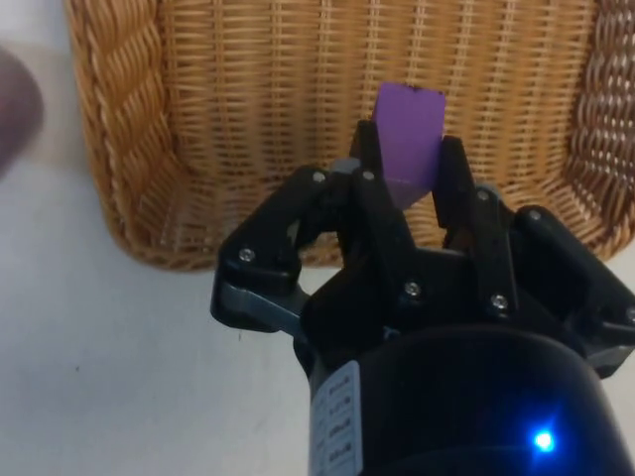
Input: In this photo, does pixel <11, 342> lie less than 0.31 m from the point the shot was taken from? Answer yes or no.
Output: no
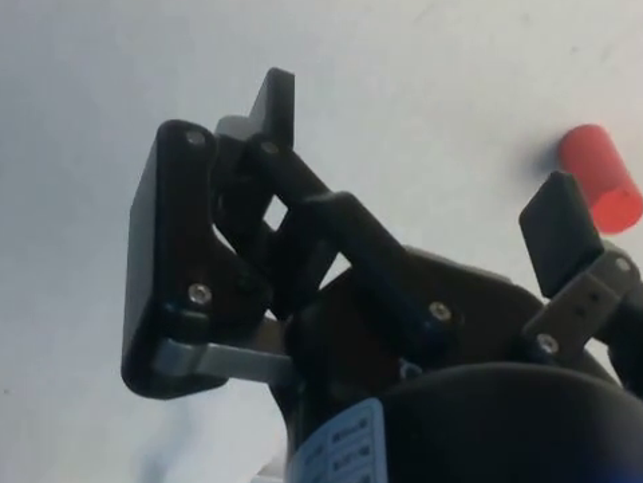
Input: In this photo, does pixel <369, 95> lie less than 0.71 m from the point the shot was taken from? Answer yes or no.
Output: yes
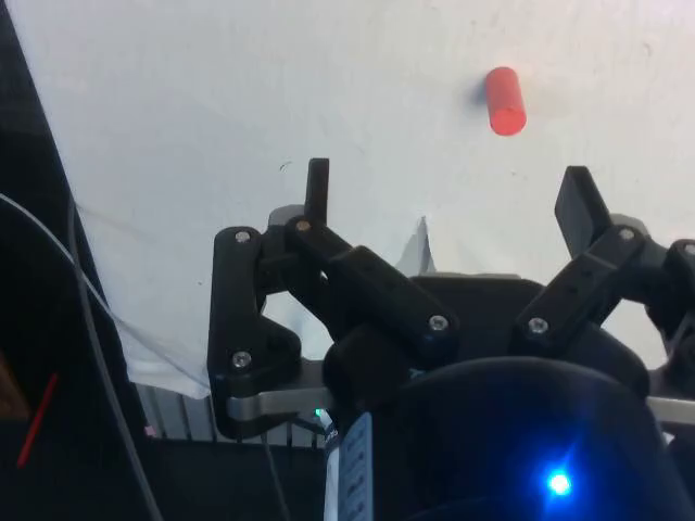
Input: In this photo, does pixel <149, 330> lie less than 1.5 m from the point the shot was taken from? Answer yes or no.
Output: yes
